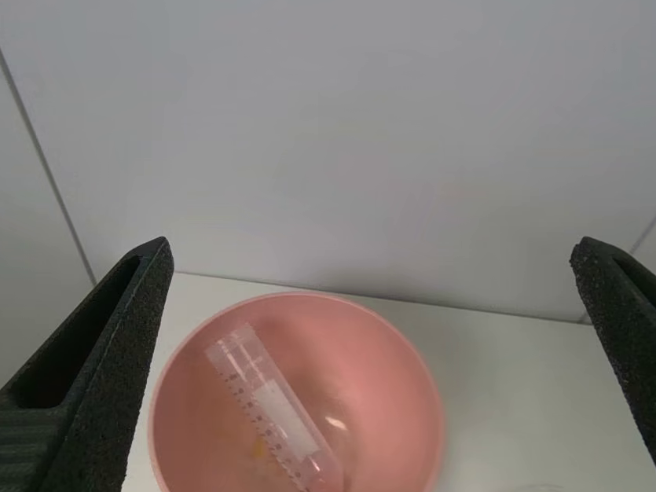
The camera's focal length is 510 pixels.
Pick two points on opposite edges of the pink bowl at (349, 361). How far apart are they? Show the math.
Physical size ≈ 14.7 cm
Edge pixels: (150, 416), (441, 416)
Size in the image = 441 − 150 = 291 px
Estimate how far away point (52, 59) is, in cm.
26.9
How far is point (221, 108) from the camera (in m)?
0.287
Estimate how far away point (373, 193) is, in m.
0.326
